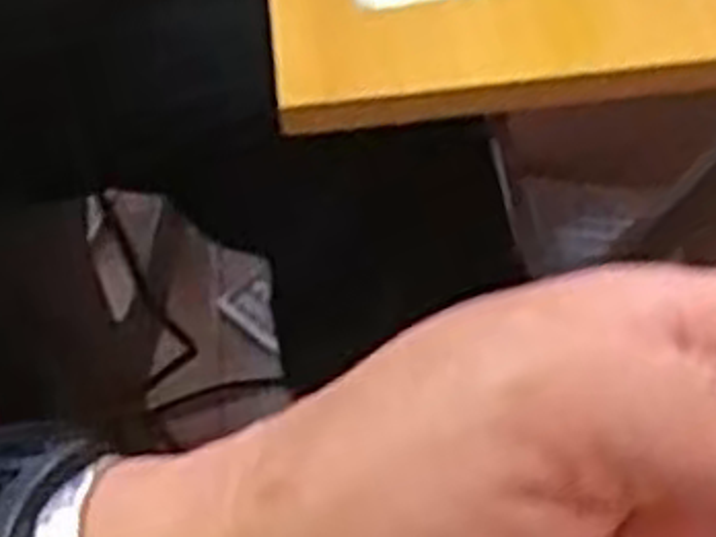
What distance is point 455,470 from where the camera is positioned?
0.583 feet

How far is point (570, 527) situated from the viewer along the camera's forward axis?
181mm

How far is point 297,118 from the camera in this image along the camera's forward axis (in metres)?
0.434

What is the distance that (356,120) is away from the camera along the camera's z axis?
0.438 m

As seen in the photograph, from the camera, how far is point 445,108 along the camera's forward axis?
1.468 feet

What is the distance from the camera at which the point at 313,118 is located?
0.436 meters

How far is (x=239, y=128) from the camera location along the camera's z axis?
2.261ft

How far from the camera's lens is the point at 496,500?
17.7cm
